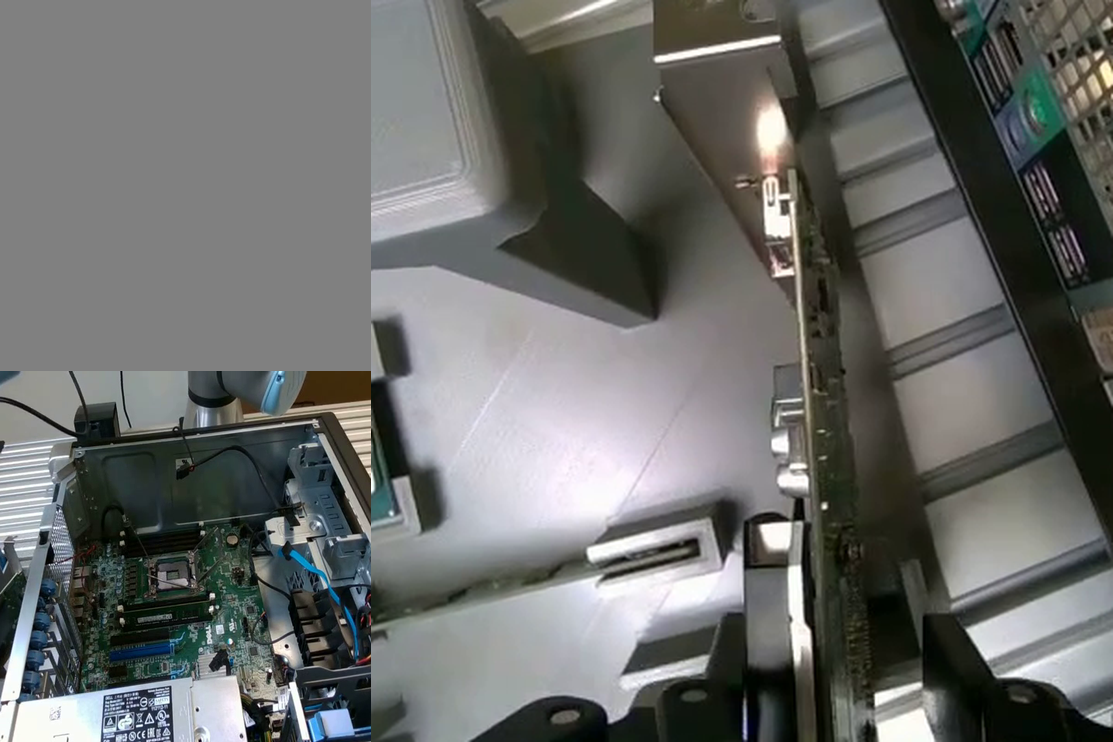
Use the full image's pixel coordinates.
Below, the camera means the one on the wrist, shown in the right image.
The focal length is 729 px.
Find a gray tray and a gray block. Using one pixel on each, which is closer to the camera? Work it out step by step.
Gray tray: at (565, 407), depth ≈ 22.1 cm
Gray block: at (383, 111), depth ≈ 8.3 cm
Depths: 8.3 < 22.1
Closer to the camera: gray block
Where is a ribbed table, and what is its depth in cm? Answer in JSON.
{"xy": [952, 371], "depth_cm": 22.5}
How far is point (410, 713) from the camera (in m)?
0.218
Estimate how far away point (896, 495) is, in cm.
22.3
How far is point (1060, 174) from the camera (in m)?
0.182
